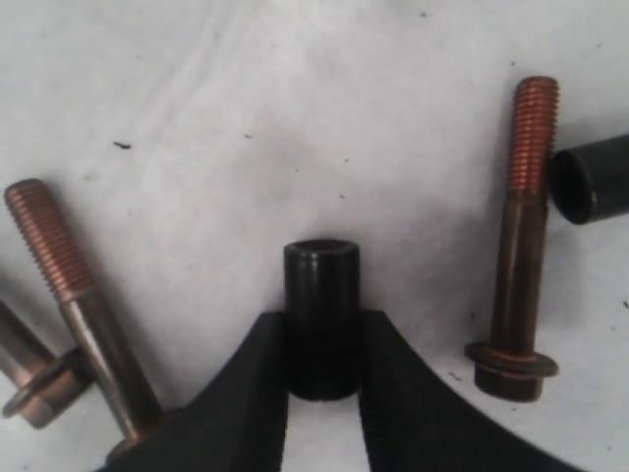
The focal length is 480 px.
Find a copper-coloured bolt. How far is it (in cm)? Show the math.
Location: (512, 371)
Edges: (511, 399), (512, 131)
Size in the image = sqrt((512 - 511)^2 + (399 - 131)^2) = 268 px
Physical size: about 6.1 cm
Depth = focal length * physical size / size in the image = 480 * 6.1 / 268 = 10.9 cm
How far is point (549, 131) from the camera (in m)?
0.111
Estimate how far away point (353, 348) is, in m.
0.109
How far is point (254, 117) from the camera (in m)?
0.119
